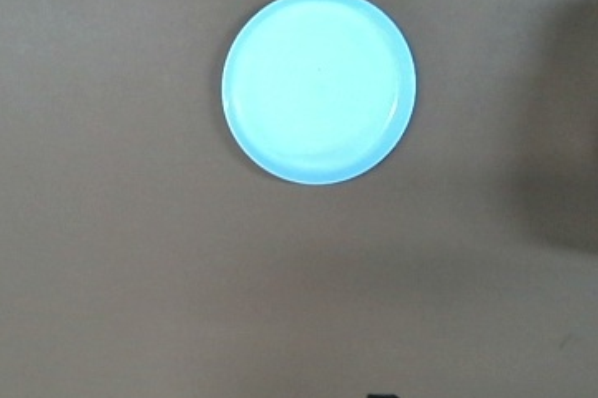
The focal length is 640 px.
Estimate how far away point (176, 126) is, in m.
0.643
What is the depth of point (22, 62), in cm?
63.8
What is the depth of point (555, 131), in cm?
63.0
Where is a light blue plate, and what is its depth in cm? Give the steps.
Location: (318, 80)
Edges: (222, 87), (414, 87)
Size in the image = 414 - 222 = 192 px
True size ≈ 18.4 cm
Depth = focal length · true size / size in the image = 640 · 18.4 / 192 = 61.3 cm
